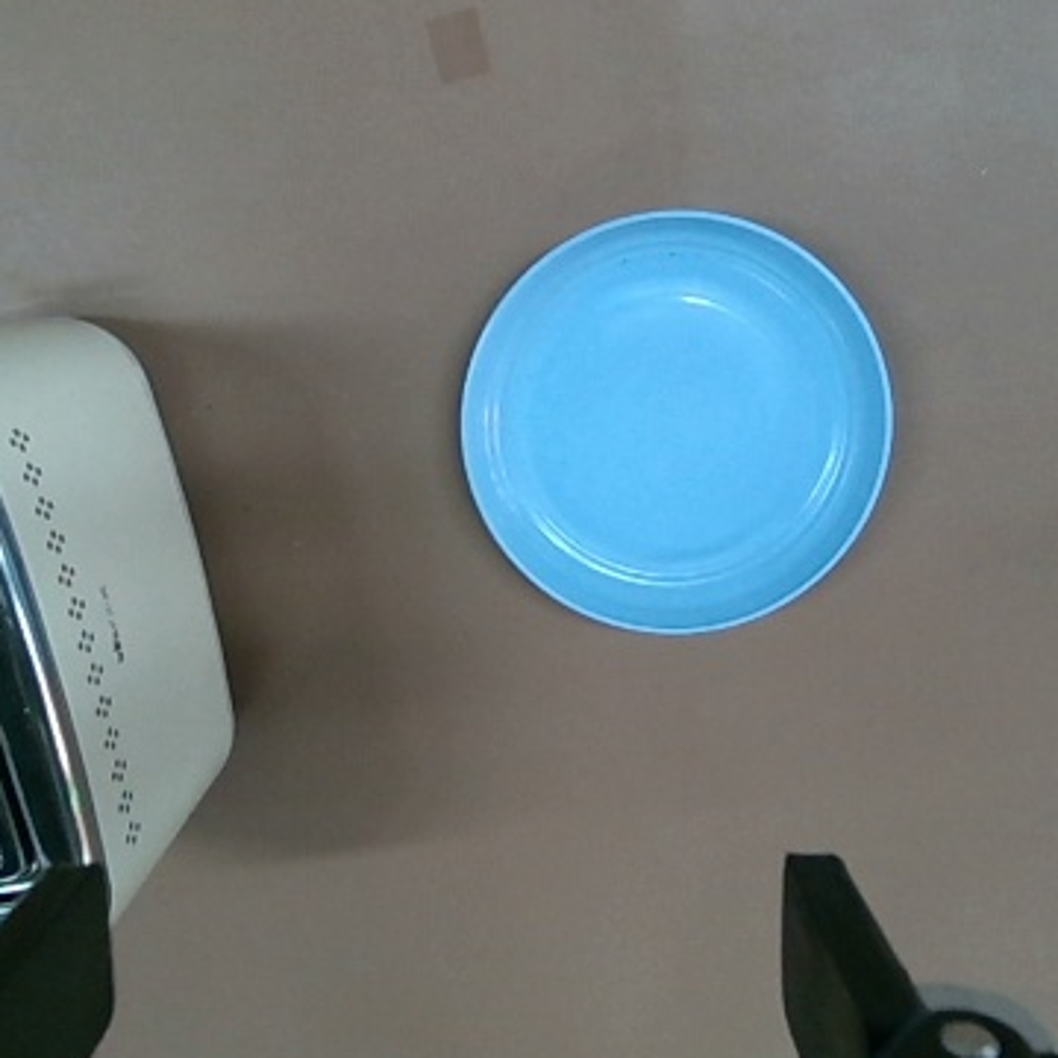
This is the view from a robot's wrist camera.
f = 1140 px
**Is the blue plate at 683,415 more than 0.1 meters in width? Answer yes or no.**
yes

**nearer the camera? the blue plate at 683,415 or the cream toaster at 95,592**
the cream toaster

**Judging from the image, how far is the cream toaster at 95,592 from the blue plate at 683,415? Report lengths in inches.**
10.7 inches

